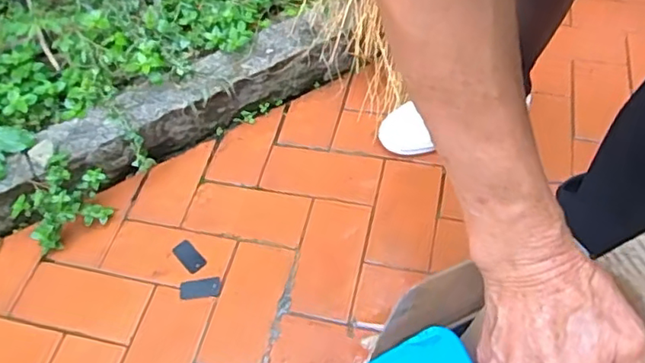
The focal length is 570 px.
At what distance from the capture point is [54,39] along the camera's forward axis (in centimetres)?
97.7

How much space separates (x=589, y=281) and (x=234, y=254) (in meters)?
0.63

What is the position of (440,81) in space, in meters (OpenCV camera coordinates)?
(0.059, -0.051, 0.287)

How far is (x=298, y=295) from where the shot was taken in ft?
2.70

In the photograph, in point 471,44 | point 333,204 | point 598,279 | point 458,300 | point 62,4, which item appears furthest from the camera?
point 62,4

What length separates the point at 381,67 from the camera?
3.366 ft

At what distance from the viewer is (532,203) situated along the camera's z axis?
30.2 cm

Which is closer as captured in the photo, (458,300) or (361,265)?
(458,300)

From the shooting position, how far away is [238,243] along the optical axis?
0.88 metres

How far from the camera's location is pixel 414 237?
0.86m

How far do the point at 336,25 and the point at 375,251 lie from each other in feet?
1.33

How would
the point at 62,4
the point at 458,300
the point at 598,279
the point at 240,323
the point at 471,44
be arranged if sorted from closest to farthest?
the point at 471,44 → the point at 598,279 → the point at 458,300 → the point at 240,323 → the point at 62,4

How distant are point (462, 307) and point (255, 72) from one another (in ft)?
2.14

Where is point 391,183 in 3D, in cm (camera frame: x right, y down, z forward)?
(11.2, 0.2, 92.2)

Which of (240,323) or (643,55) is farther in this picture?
(643,55)

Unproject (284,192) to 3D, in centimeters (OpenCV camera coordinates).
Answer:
(-6.2, 1.9, 93.7)

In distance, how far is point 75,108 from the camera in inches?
37.28

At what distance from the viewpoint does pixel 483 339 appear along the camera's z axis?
35.1cm

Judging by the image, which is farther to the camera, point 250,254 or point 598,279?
point 250,254

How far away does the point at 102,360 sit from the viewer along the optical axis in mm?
795

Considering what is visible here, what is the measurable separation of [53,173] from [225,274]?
0.999 feet

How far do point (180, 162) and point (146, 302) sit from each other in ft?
0.85

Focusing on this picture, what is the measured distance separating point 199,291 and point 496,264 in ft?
1.95
